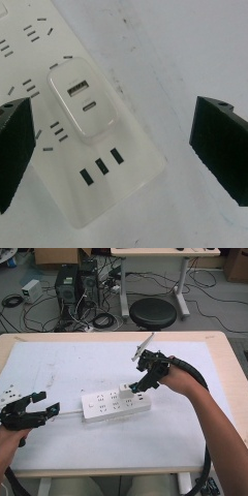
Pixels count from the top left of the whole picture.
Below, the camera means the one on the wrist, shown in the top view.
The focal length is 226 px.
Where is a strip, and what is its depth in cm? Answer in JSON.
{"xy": [26, 57], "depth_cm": 18.5}
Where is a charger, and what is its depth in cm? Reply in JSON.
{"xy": [83, 101], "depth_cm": 17.9}
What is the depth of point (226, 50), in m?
0.230
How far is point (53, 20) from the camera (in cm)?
19.3
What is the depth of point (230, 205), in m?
0.197
